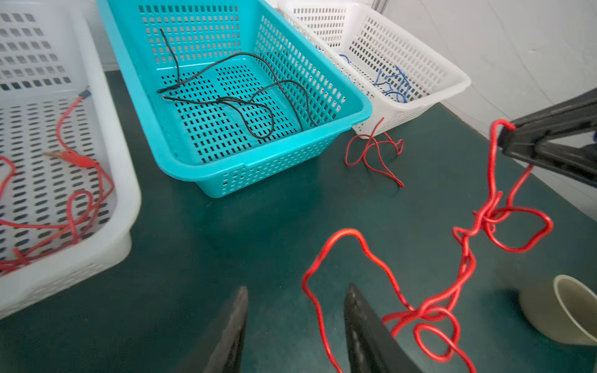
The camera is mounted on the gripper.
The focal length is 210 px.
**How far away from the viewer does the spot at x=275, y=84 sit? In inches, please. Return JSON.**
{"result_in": 14.8}

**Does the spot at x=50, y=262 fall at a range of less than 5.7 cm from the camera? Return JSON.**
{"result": false}

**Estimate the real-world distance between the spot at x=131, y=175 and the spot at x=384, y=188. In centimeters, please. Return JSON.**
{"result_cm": 33.3}

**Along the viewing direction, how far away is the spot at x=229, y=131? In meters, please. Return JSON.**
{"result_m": 0.340}

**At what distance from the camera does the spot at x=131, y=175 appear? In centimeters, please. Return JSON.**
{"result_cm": 15.3}

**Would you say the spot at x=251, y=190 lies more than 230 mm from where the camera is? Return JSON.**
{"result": true}

